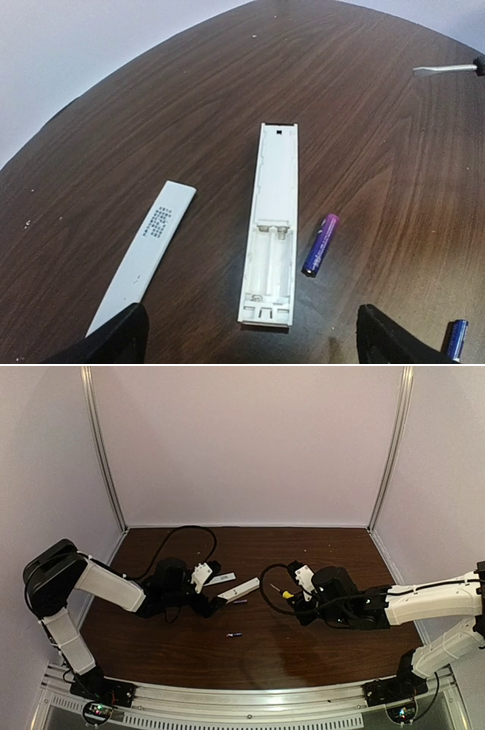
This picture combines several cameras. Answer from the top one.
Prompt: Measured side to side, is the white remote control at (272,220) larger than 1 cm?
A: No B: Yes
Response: B

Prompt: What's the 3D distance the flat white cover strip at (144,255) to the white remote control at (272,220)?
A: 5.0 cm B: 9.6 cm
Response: B

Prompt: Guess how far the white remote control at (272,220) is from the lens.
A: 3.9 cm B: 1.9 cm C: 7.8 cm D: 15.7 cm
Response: D

